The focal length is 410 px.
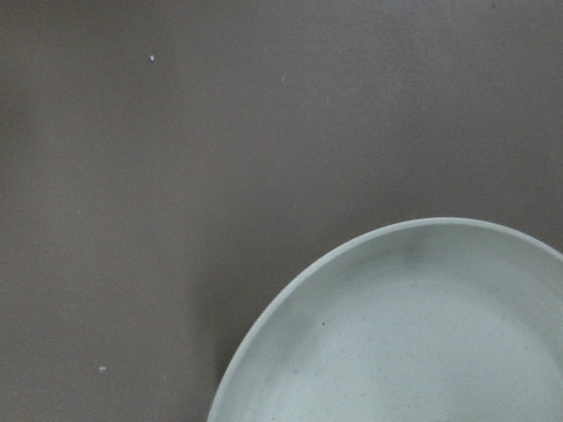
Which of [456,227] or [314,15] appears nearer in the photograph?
[456,227]

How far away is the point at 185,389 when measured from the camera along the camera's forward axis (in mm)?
161

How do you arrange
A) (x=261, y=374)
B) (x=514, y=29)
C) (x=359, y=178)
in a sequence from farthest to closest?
1. (x=514, y=29)
2. (x=359, y=178)
3. (x=261, y=374)

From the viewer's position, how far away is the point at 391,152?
0.636ft

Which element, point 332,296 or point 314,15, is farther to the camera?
point 314,15

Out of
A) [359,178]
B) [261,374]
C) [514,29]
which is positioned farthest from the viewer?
[514,29]

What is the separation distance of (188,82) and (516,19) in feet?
0.58

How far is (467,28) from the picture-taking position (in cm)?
21.2

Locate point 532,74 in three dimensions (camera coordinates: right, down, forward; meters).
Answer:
(0.132, -0.074, 0.215)

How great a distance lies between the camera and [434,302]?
0.599 feet

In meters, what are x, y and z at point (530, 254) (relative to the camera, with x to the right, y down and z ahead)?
(0.109, 0.018, 0.179)

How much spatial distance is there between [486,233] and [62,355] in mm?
178

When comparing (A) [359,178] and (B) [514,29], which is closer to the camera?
(A) [359,178]

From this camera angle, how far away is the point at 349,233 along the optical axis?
7.26 inches

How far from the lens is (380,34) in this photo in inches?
7.94

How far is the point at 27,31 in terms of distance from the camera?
171 mm

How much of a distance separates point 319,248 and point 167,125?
85mm

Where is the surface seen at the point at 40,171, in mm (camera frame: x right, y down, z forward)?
(-97, -17, 164)

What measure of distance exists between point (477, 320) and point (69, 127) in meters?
0.20

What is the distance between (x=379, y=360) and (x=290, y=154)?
98 mm

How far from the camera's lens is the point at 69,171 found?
0.17 meters

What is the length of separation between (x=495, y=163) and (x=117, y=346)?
0.630 ft

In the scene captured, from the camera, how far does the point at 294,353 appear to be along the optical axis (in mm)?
164
